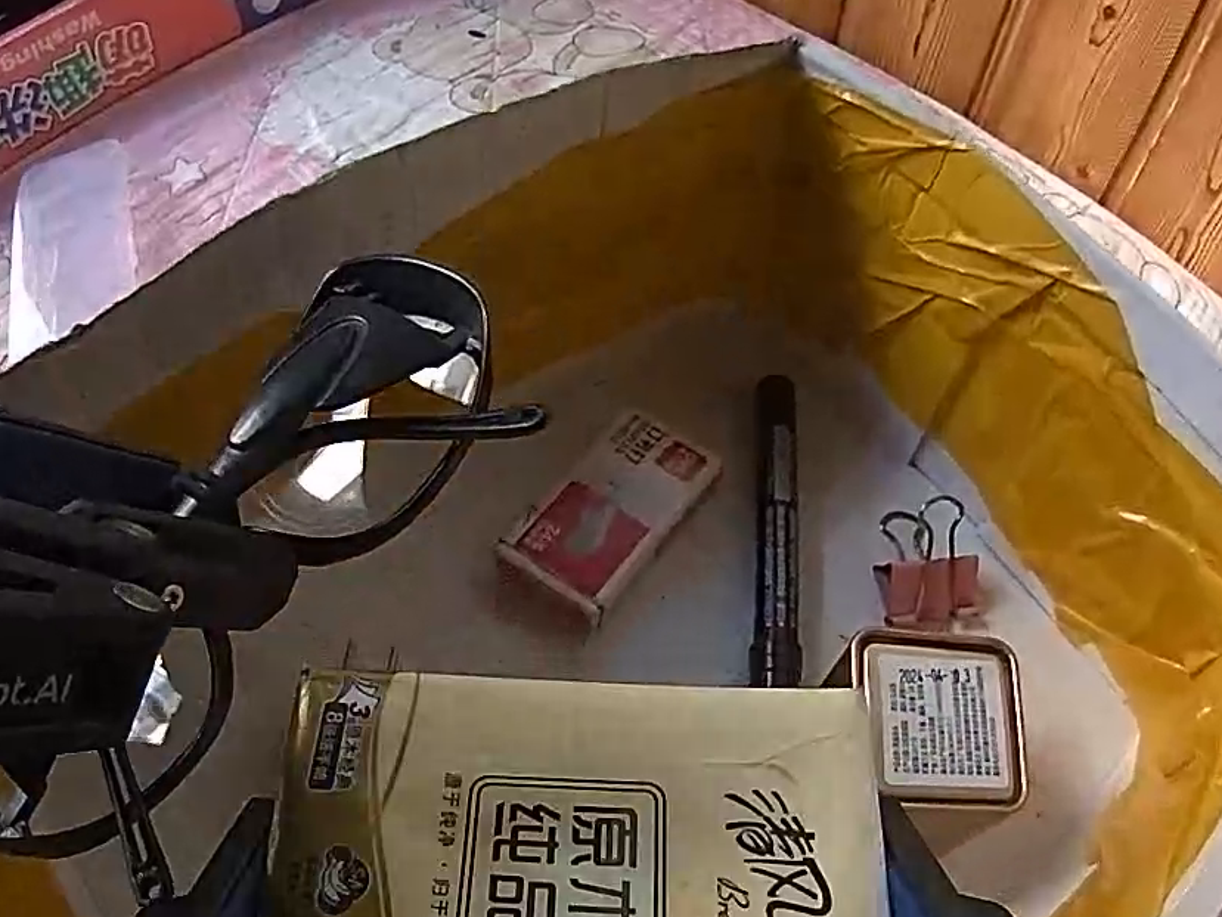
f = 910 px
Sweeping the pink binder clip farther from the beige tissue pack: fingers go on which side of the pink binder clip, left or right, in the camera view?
left
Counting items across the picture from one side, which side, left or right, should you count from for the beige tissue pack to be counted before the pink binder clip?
left
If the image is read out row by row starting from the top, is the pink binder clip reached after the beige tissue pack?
no
